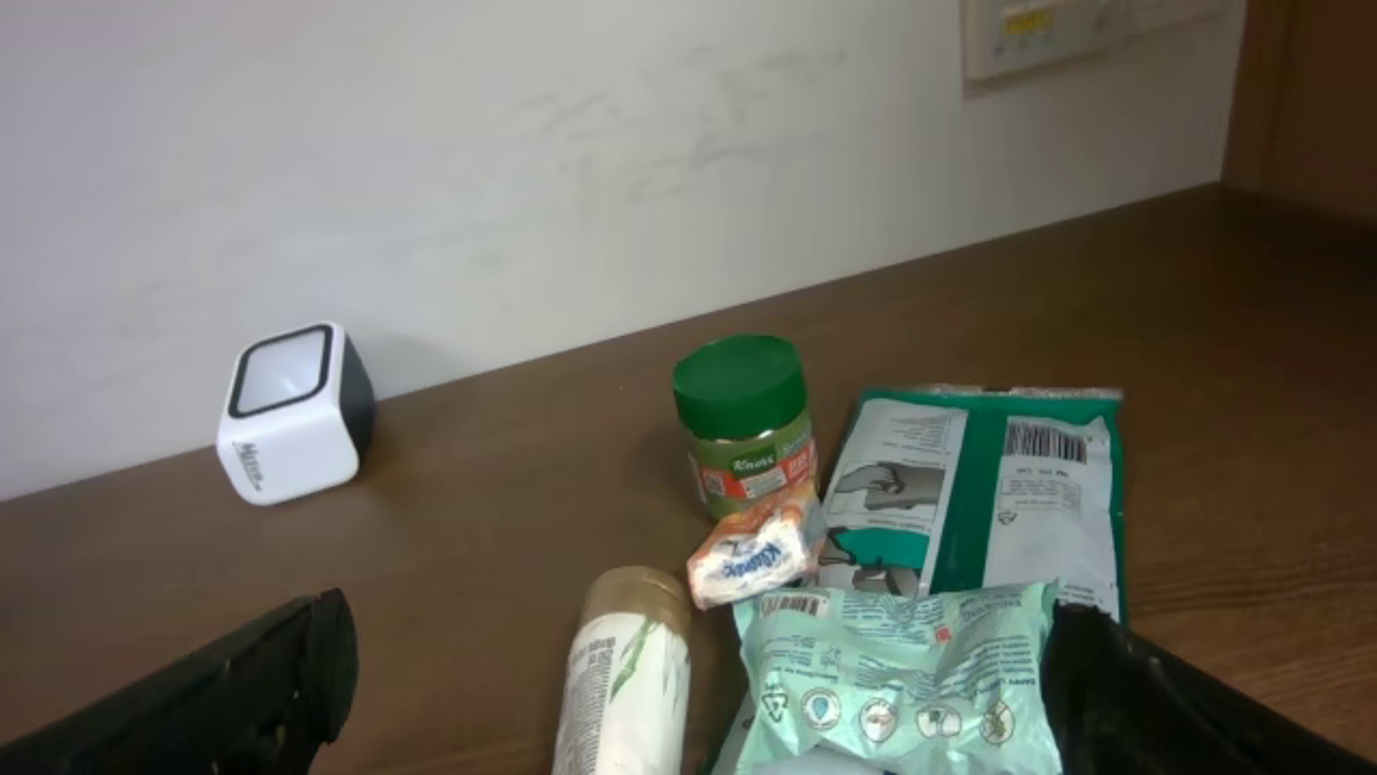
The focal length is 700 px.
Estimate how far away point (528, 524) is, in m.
0.42
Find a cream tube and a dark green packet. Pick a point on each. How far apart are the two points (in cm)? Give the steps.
Cream tube: at (629, 685), depth ≈ 24.4 cm
Dark green packet: at (990, 485), depth ≈ 33.6 cm
Offset in the image plane ≈ 17.7 cm
Depth offset = 33.6 − 24.4 = 9.2 cm
Straight-line distance = √(offset in the image plane² + depth offset²) = √(17.7² + 9.2²) = 19.9 cm
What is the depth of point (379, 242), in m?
0.57
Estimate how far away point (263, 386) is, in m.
0.52
